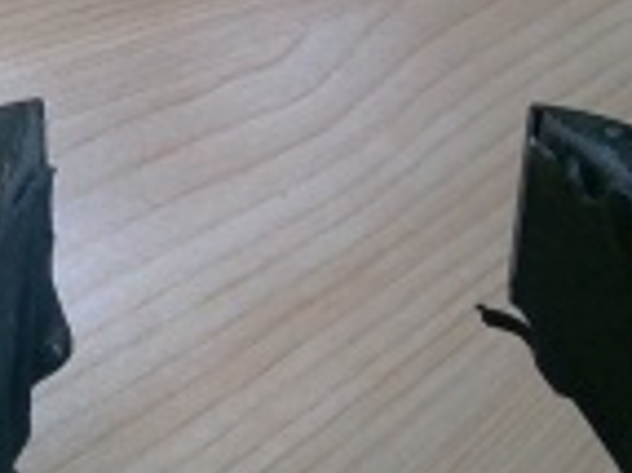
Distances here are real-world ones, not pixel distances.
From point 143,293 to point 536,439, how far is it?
0.089 m

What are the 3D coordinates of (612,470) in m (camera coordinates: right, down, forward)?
(0.061, 0.049, 0.217)

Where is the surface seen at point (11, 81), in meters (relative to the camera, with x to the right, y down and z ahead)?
(-0.058, -0.030, 0.177)

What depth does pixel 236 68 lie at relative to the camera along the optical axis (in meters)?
0.206

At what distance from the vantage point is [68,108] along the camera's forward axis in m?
0.181

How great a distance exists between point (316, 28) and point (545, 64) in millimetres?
70

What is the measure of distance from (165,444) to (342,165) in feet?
0.244

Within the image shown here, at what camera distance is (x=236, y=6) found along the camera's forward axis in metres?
0.212

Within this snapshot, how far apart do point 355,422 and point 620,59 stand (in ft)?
0.472

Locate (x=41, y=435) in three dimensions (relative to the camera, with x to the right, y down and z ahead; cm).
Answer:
(-4.5, 3.3, 15.6)

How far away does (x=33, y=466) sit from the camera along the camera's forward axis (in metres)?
0.154

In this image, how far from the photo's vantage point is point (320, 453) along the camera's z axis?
0.597 feet

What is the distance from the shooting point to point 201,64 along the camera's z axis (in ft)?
0.661

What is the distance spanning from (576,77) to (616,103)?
0.013 meters

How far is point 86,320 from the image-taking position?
16.8 centimetres

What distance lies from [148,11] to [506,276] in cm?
9.8

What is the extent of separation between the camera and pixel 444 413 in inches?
7.86

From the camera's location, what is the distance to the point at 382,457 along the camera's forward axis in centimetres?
18.9
